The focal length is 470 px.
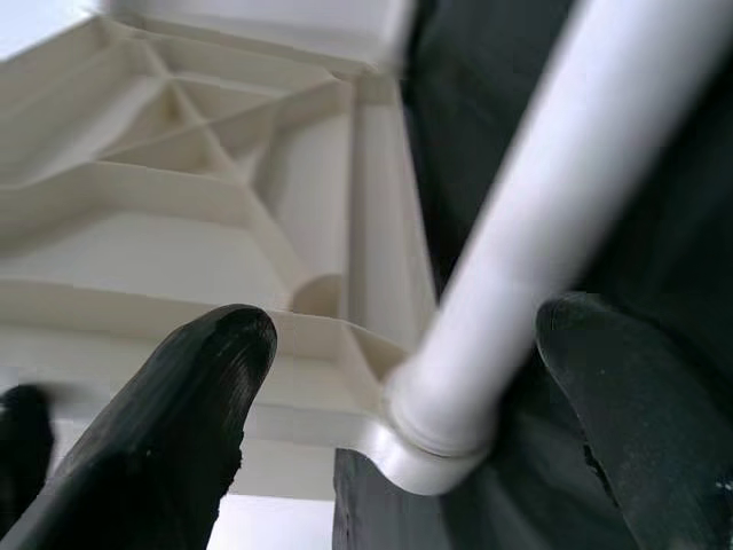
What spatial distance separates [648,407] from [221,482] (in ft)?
0.22

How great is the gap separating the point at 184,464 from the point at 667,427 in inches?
2.61

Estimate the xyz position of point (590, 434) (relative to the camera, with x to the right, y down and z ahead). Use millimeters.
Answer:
(38, 28, 78)

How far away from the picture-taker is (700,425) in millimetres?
60

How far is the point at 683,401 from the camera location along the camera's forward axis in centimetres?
6.3

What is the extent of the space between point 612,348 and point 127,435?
7.5cm

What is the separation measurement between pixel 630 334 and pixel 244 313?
0.07 m

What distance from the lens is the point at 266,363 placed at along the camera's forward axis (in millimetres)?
95

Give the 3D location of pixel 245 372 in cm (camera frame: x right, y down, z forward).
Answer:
(-2.2, 1.8, 8.2)

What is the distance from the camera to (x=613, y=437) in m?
0.07

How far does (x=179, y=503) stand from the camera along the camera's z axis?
62 mm

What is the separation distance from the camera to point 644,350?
0.07 metres

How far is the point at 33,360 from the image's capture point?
143mm

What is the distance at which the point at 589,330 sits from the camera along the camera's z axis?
85 millimetres

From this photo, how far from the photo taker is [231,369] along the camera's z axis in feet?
0.25

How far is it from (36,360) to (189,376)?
0.11m

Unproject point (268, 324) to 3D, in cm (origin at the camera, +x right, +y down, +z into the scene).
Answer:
(-2.0, 1.1, 9.5)
